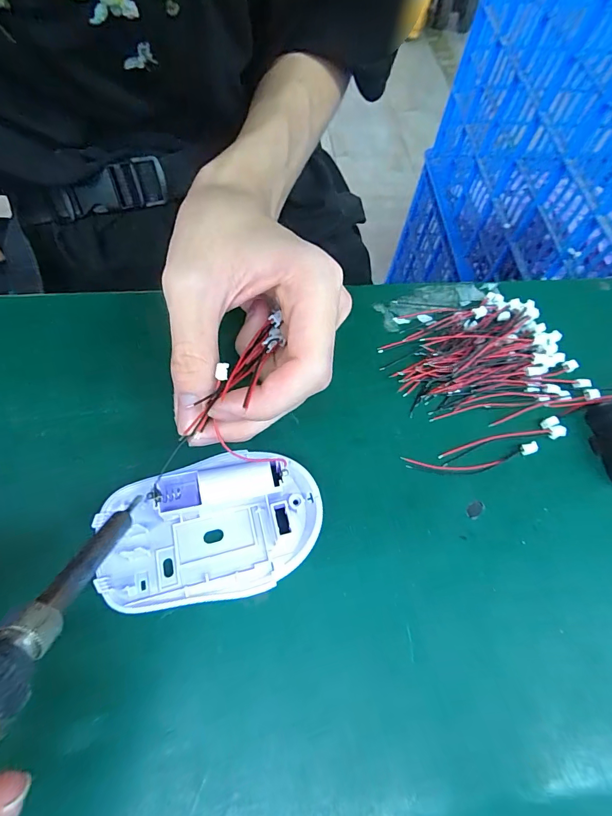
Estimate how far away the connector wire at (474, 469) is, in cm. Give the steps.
Edge pixels: (407, 466), (539, 449)
Actual size ≈ 6.7 cm
Size in pixels = √((539 - 407)² + (466 - 449)²) = 133 px
Focal length ≈ 390 px
Distance = focal length · actual size / size in pixels = 390 · 6.7 / 133 = 19.6 cm
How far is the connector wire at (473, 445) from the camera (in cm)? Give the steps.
Edge pixels: (439, 459), (567, 431)
Actual size ≈ 6.8 cm
Size in pixels = √((567 - 439)² + (459 - 431)²) = 131 px
Distance = focal length · actual size / size in pixels = 390 · 6.8 / 131 = 20.2 cm
